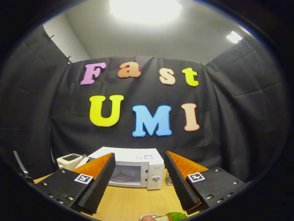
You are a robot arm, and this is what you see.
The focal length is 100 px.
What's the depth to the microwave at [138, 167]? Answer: 17.3 inches
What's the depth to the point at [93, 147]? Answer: 28.2 inches
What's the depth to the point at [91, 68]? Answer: 33.9 inches
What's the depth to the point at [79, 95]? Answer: 31.1 inches
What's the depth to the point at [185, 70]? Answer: 39.2 inches
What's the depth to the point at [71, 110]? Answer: 29.4 inches
